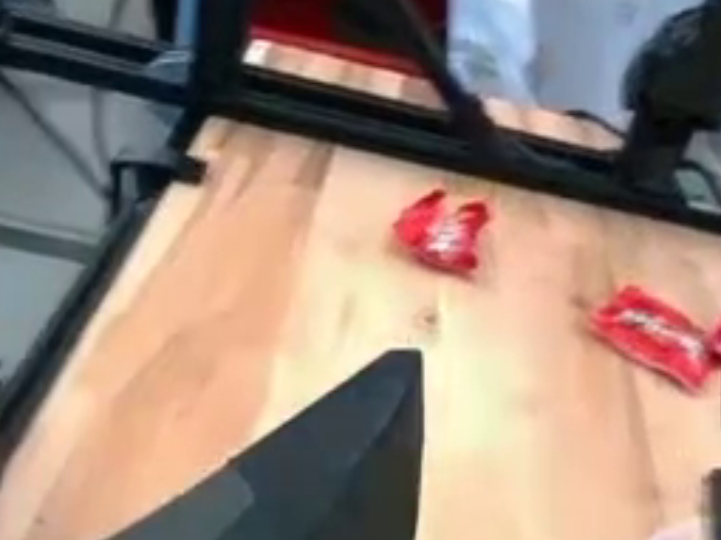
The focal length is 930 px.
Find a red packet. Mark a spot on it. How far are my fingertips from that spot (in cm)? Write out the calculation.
Where the fingertips would meet: at (585, 391), depth: about 10.9 cm
Red packet: at (434, 230), depth: about 63.8 cm
Ahead = object depth - fingertip depth = 63.8 - 10.9 = 52.9 cm
Right of the fingertips: about -5.3 cm
Down from the fingertips: about -2.1 cm
Total distance = sqrt(ahead^2 + right^2 + down^2) = sqrt(52.9^2 + (-5.3)^2 + (-2.1)^2) = 53.2 cm
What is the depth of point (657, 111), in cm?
74.2
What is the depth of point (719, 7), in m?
0.654
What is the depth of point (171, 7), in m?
0.733
